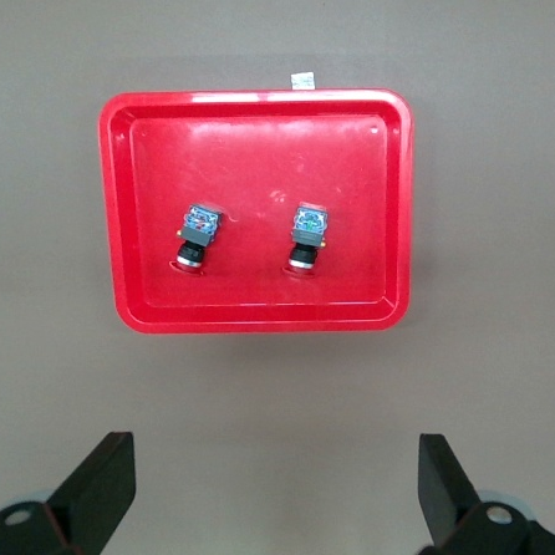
> which way to nudge the arm for the red tray seen at x=253, y=156, left or right
Options: right | left
left
> In the image, to point at the red tray seen at x=253, y=156, up or down for the end effector?
Options: down | up
up
> If we only count the gripper's forward direction, how far is the red tray seen at x=253, y=156 from the fingertips?
Options: 38.6cm | 19.8cm | 10.1cm | 75.5cm
38.6cm
